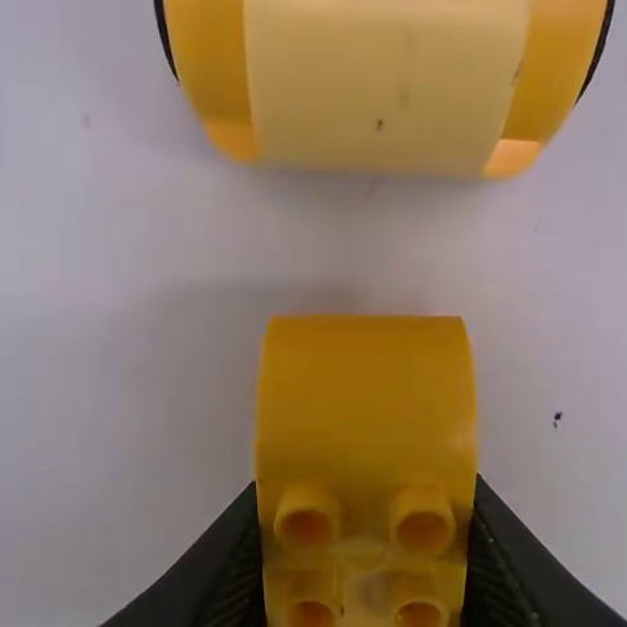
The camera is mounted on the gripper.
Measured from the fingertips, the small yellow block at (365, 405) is 3.0 centimeters away.
